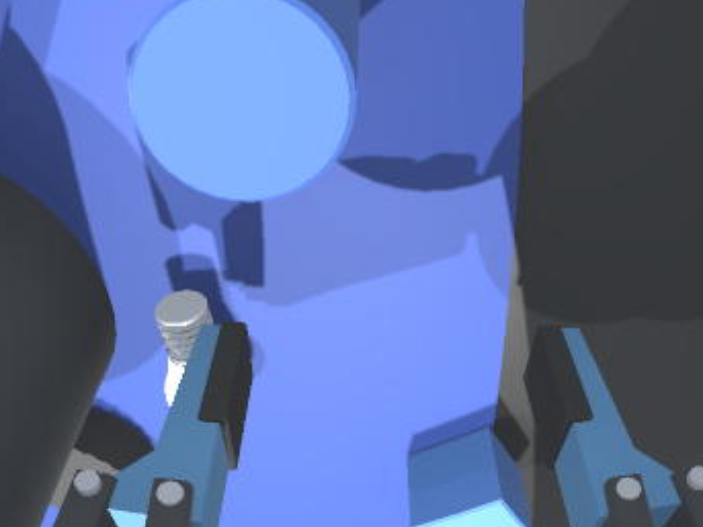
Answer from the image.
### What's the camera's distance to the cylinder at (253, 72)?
5.6 centimetres.

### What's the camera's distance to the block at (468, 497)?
16.7 centimetres.

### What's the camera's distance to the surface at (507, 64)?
11.7 centimetres.

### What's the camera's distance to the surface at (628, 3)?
11.0 centimetres.

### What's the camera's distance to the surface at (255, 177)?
6.3 centimetres.

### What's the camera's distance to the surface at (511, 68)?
11.8 centimetres.

